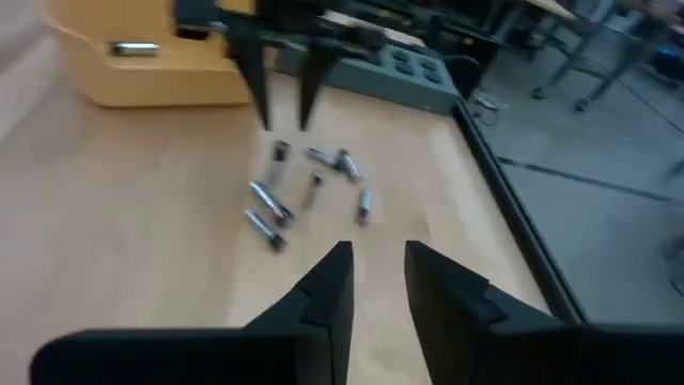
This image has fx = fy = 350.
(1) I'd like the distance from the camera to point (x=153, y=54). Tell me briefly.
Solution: Roughly 1.3 feet.
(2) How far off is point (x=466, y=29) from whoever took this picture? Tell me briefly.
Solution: It's roughly 7.0 feet from the lens.
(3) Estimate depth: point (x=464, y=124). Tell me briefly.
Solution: 1.7 feet from the camera.
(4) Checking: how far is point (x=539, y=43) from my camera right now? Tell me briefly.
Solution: 11.8 feet or so.
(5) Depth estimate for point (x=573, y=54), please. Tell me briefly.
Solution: Somewhere near 10.1 feet.
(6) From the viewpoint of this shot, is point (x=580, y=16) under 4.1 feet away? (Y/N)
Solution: N
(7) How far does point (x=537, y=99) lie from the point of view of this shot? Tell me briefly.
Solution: The depth is 10.6 feet.
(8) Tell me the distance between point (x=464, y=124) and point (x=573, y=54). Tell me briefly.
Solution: It's about 11.0 feet.
